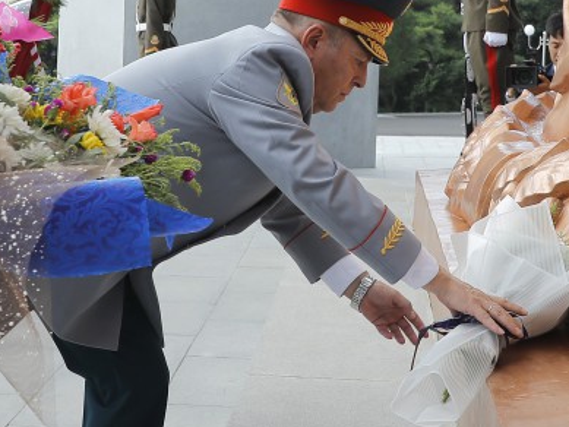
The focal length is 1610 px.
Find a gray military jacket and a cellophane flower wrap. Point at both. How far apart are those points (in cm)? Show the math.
Gray military jacket: at (240, 176), depth: about 327.9 cm
Cellophane flower wrap: at (498, 271), depth: about 301.6 cm
Offset in the image plane: about 54.2 cm
Depth offset = 327.9 - 301.6 = 26.3 cm
Total distance = sqrt(offset in the image plane^2 + depth offset^2) = sqrt(54.2^2 + 26.3^2) = 60.2 cm
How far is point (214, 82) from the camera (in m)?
3.174
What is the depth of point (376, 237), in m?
3.002
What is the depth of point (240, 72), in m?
3.126
